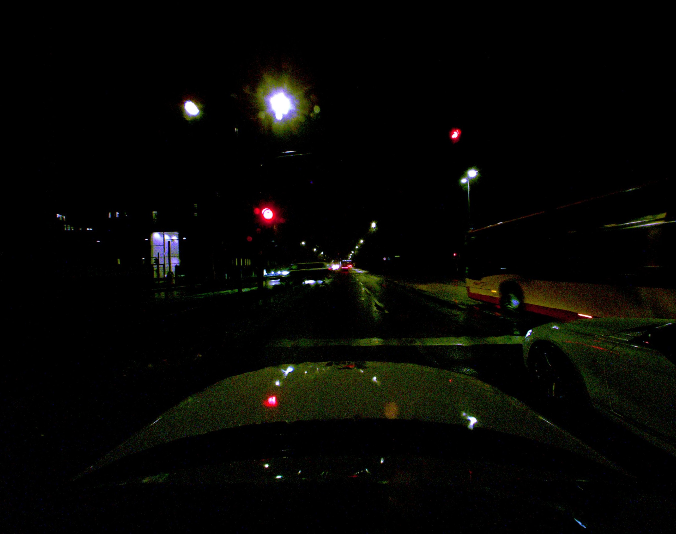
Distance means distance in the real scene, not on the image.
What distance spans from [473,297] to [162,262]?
31.3 m

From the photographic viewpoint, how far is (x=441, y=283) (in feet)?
60.7

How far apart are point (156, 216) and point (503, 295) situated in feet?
168

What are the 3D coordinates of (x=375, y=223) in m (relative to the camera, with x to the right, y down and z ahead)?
(6.86, -8.65, 53.19)

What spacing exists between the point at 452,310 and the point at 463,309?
58cm

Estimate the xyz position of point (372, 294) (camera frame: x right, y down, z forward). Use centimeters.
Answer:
(158, 153, 1351)

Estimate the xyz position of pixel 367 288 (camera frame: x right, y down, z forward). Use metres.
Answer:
(1.60, 1.48, 16.58)

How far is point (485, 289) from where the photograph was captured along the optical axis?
864 centimetres

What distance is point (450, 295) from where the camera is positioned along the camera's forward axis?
40.2 ft

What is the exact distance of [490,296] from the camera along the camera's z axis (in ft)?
27.3

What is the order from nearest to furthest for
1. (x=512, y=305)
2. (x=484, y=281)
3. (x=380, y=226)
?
(x=512, y=305)
(x=484, y=281)
(x=380, y=226)

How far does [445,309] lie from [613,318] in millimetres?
6157

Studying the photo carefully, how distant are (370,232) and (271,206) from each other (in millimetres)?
50135

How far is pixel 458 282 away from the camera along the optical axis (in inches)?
757

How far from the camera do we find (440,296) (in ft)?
39.4

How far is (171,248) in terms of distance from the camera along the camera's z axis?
28.6m

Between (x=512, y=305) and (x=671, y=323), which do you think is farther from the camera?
(x=512, y=305)

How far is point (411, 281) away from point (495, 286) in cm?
1309

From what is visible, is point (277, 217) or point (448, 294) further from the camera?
point (448, 294)

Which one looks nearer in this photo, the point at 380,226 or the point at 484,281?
the point at 484,281

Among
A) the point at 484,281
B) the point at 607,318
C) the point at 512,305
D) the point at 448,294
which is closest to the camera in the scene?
the point at 607,318

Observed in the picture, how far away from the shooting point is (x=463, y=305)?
929cm

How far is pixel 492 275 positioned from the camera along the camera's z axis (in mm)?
8170
